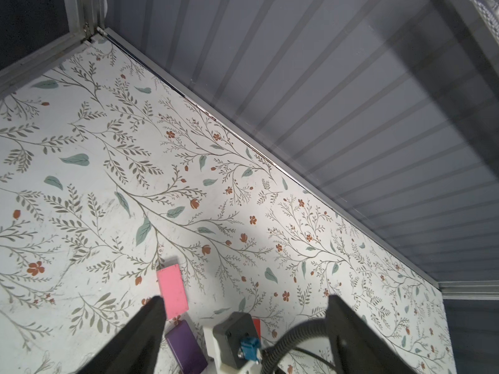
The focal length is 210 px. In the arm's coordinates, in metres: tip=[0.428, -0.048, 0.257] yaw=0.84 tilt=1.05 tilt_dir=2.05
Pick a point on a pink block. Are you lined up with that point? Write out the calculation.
Pink block: pixel (168, 275)
Going straight down, the gripper lands at: (150, 303)
Error right in the picture ~ 0.014 m
Error up in the picture ~ 0.030 m
Picture right, in the arm's axes = (cos(yaw), sin(yaw)) = (cos(0.84), sin(0.84)) = (0.667, 0.745)
Picture up, in the arm's axes = (-sin(yaw), cos(yaw)) = (-0.745, 0.667)
Move = error right * picture right + error up * picture up = 0.014 * (0.667, 0.745) + 0.030 * (-0.745, 0.667) = (-0.013, 0.030) m
New position = tip + move = (0.428, -0.048) + (-0.013, 0.030) = (0.415, -0.018) m
Length of the move = sqrt((-0.013)**2 + 0.030**2) = 0.033 m
Lined up (within 0.02 m)? 0.033 >= 0.02, so no
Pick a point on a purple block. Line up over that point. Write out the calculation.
Purple block: pixel (180, 339)
Going straight down, the gripper lands at: (150, 303)
Error right in the picture ~ 0.041 m
Error up in the picture ~ -0.038 m
Picture right, in the arm's axes = (cos(yaw), sin(yaw)) = (cos(0.84), sin(0.84)) = (0.667, 0.745)
Picture up, in the arm's axes = (-sin(yaw), cos(yaw)) = (-0.745, 0.667)
Move = error right * picture right + error up * picture up = 0.041 * (0.667, 0.745) + (-0.038) * (-0.745, 0.667) = (0.056, 0.005) m
New position = tip + move = (0.428, -0.048) + (0.056, 0.005) = (0.484, -0.043) m
Length of the move = sqrt(0.056**2 + 0.005**2) = 0.056 m
Lined up before the move (within 0.02 m)? 0.056 >= 0.02, so no
